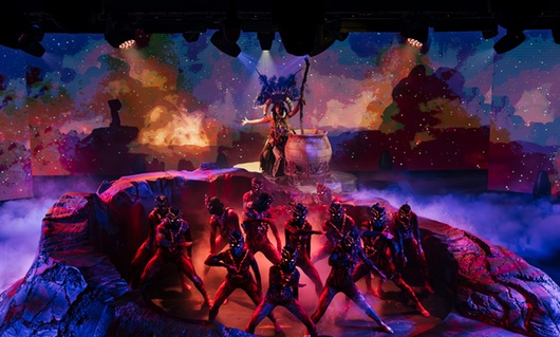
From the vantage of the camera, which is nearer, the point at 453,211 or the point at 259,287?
the point at 259,287

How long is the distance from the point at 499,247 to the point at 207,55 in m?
8.55

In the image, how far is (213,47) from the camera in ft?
42.9

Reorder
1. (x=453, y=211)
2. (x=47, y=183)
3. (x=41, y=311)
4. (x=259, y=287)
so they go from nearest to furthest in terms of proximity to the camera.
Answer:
(x=41, y=311) → (x=259, y=287) → (x=453, y=211) → (x=47, y=183)

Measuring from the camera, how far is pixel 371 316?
18.2ft

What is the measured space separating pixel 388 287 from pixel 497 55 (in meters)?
7.42

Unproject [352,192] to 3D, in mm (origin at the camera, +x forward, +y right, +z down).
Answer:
(10767, 1312, 438)

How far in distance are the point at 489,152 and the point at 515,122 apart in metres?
0.82

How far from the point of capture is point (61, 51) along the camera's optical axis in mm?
12679

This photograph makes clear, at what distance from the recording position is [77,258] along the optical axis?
17.5 feet

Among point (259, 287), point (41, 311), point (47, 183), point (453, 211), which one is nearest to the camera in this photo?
point (41, 311)

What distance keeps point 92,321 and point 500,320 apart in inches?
139

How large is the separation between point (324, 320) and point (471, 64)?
8757mm

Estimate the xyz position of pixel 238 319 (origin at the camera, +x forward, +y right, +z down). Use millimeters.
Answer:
(6060, -422, 1529)

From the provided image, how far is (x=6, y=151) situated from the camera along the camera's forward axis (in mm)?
11765

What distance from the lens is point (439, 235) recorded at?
6.61 meters

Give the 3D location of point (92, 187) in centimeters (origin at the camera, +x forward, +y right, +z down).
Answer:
(1242, -391, 39)

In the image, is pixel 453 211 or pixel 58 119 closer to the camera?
pixel 453 211

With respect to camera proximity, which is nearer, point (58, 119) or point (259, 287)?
point (259, 287)

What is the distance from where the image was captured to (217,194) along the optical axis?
8562 mm

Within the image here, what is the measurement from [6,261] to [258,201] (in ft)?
12.2

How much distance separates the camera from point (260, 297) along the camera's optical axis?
587cm

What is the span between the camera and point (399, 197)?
11344 mm
